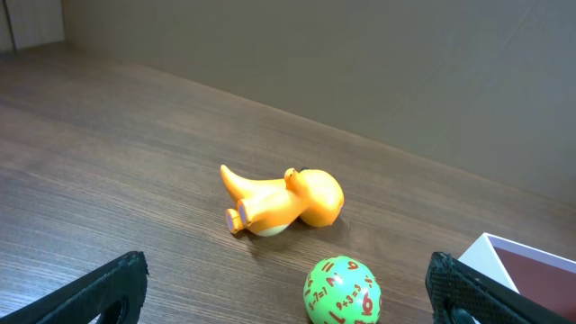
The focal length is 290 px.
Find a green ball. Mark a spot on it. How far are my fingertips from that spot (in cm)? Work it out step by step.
Where the fingertips would meet: pixel (286, 266), depth: about 9.5 cm
Green ball: pixel (343, 298), depth: about 22.4 cm
Forward = object depth - fingertip depth = 22.4 - 9.5 = 12.9 cm
Right of the fingertips: about 4.2 cm
Down from the fingertips: about 7.1 cm
Straight-line distance = sqrt(forward^2 + right^2 + down^2) = sqrt(12.9^2 + 4.2^2 + 7.1^2) = 15.3 cm
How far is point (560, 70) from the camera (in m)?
0.509
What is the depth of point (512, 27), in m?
0.487
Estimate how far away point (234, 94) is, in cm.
63.0
